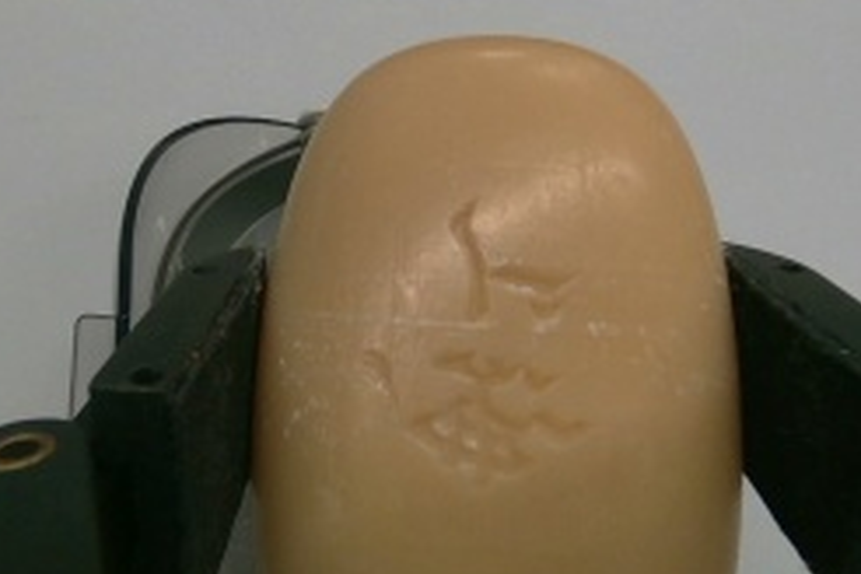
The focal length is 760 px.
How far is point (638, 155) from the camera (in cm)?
9.0
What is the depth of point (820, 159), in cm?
22.9
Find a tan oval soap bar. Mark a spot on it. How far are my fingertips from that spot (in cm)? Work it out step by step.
Where the fingertips would meet: pixel (471, 306), depth ~ 11.4 cm
Tan oval soap bar: pixel (495, 470), depth ~ 7.5 cm
Forward = object depth - fingertip depth = 7.5 - 11.4 = -3.9 cm
Right of the fingertips ~ -0.1 cm
Down from the fingertips ~ 1.4 cm
Straight-line distance = sqrt(forward**2 + right**2 + down**2) = sqrt((-3.9)**2 + (-0.1)**2 + 1.4**2) = 4.1 cm
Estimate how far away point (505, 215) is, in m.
0.084
